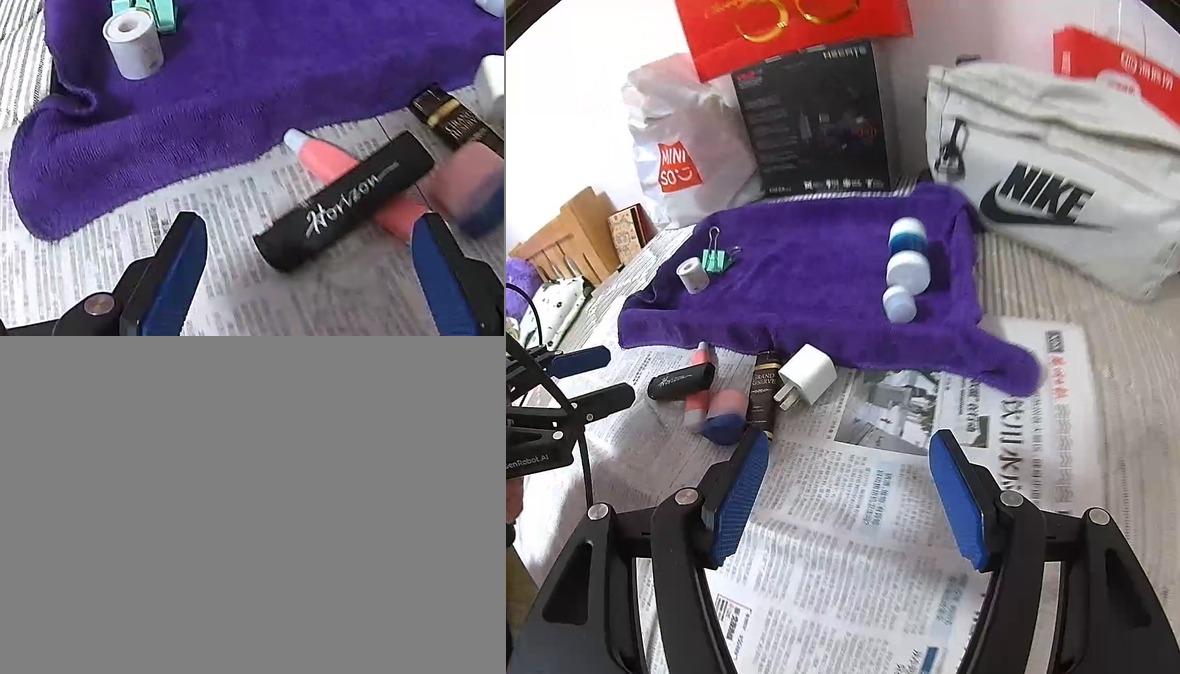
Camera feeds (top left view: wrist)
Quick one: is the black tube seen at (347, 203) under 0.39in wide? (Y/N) N
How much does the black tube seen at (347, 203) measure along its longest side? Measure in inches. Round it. 3in
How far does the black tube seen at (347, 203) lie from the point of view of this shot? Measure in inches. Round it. 7in
